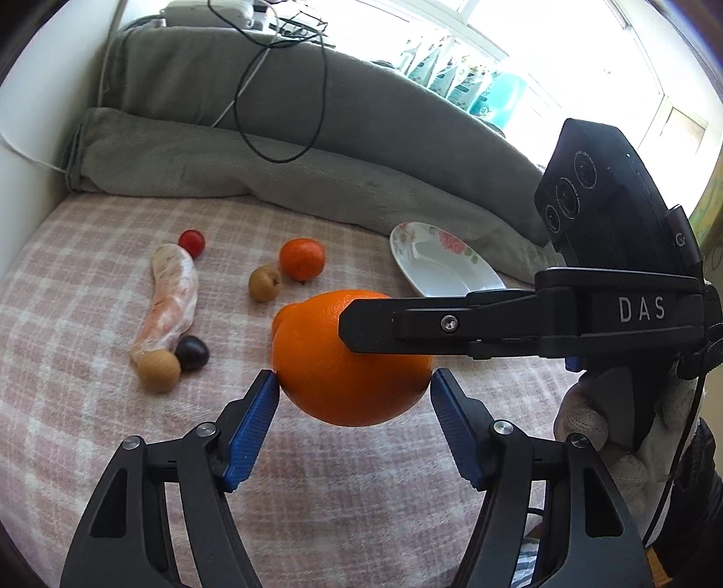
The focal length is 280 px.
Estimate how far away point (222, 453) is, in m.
0.064
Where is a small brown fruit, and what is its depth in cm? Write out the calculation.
Location: (265, 280)
Opposite edges: (264, 265), (264, 302)
Apparent size = 302 - 265 = 37 px
Actual size: about 2.8 cm
Depth = focal length * actual size / apparent size = 280 * 2.8 / 37 = 21.2 cm
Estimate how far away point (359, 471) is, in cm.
15.2
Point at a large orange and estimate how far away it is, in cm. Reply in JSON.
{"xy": [347, 388], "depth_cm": 10.0}
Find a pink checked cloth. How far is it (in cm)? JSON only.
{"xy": [335, 505], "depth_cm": 13.1}
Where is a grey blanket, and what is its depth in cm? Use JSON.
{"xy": [152, 170], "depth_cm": 22.2}
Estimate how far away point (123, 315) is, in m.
0.148
